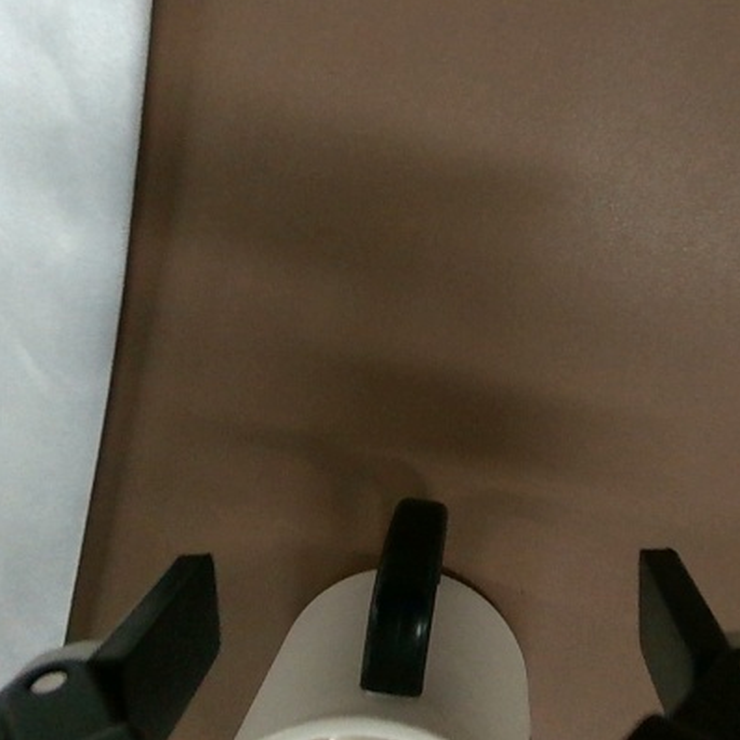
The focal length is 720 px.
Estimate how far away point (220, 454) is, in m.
0.250
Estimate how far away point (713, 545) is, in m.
0.248
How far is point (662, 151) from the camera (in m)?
0.230
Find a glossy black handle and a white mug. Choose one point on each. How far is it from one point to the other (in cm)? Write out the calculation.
Glossy black handle: pixel (404, 616), depth ≈ 18.7 cm
White mug: pixel (389, 681), depth ≈ 18.1 cm
Gap across the image ≈ 1.5 cm
Depth gap = 18.7 − 18.1 = 0.6 cm
Total distance = √(gap across the image² + depth gap²) = √(1.5² + 0.6²) = 1.6 cm
